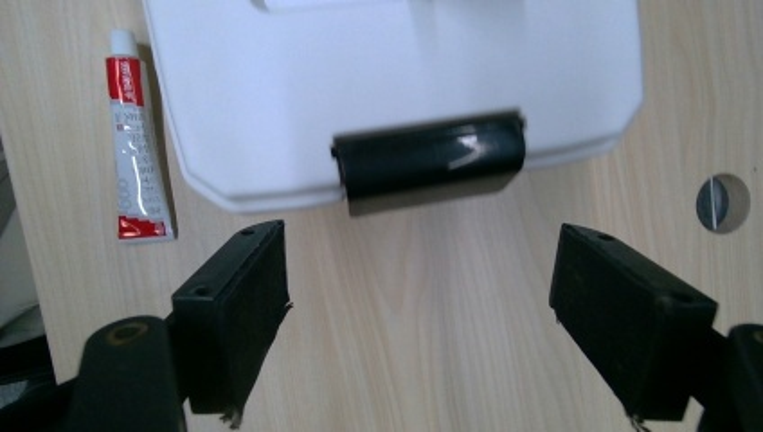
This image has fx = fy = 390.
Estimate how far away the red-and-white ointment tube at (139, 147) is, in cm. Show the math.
Actual size ≈ 13.4 cm
Endpoints: (131, 31), (146, 240)
Size in the image = √((146 − 131)² + (240 − 31)²) = 210 px
Depth = focal length × actual size / size in the image = 390 × 13.4 / 210 = 24.9 cm
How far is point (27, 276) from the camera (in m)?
0.332
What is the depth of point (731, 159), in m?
0.318
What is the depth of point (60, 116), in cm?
25.5
